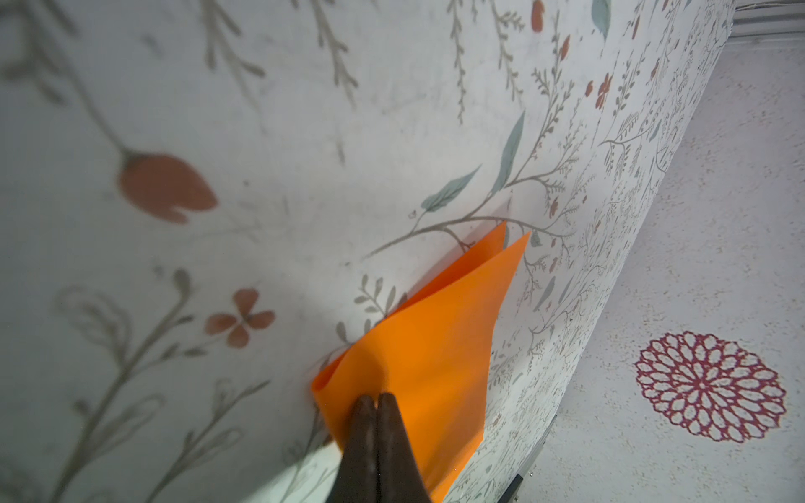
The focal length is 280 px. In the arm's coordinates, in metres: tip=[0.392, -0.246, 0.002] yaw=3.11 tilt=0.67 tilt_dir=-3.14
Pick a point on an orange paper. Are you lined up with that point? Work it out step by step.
Orange paper: pixel (420, 359)
Going straight down, the gripper lands at: (367, 401)
Gap right in the picture ~ 0.024 m
Gap up in the picture ~ 0.005 m
Picture right, in the arm's axes = (cos(yaw), sin(yaw)) = (cos(3.11), sin(3.11)) = (-1.000, 0.032)
Picture up, in the arm's axes = (-sin(yaw), cos(yaw)) = (-0.032, -1.000)
Move = gap right * picture right + gap up * picture up = 0.024 * (-1.000, 0.032) + 0.005 * (-0.032, -1.000) = (-0.024, -0.004) m
New position = tip + move = (0.392, -0.246) + (-0.024, -0.004) = (0.368, -0.250) m
Length of the move = sqrt((-0.024)**2 + (-0.004)**2) = 0.024 m
Lined up (within 0.02 m)? 0.024 >= 0.02, so no
